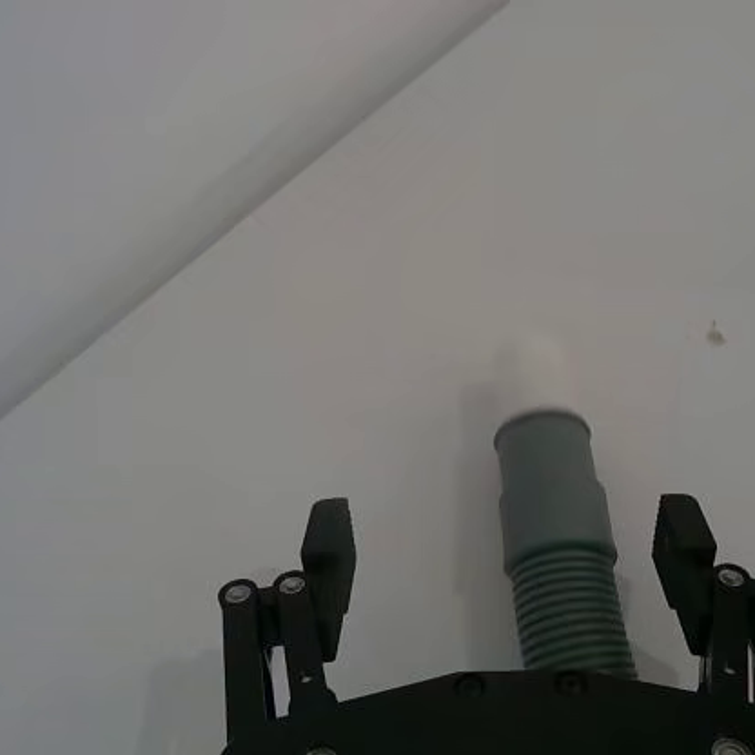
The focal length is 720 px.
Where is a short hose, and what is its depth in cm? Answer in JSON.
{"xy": [563, 590], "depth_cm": 14.4}
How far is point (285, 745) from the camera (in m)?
0.097
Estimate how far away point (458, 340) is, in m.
0.199
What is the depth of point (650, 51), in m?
0.296
